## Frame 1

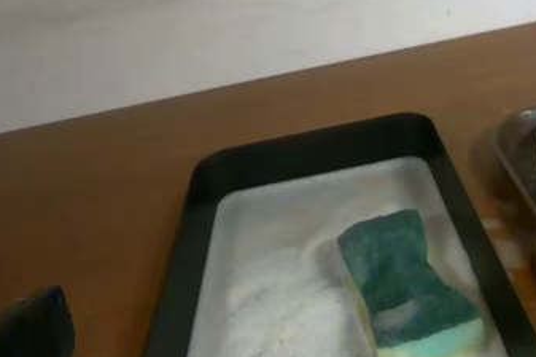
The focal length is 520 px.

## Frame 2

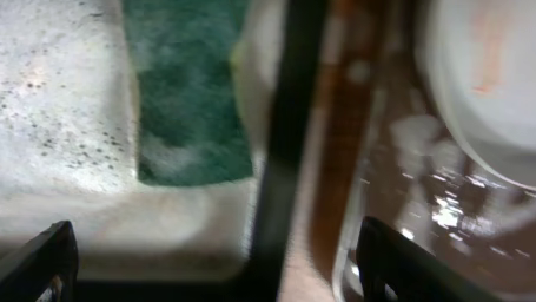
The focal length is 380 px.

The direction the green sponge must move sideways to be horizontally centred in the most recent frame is right.
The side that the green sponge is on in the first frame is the right.
